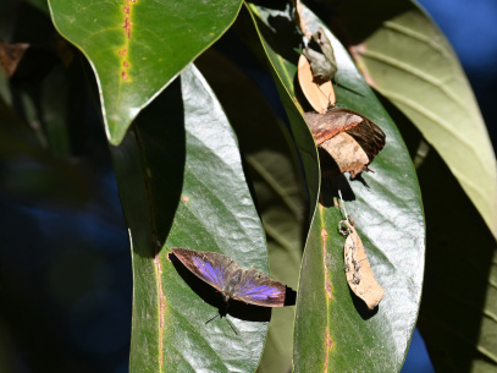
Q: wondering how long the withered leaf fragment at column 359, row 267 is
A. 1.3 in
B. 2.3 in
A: A. 1.3 in
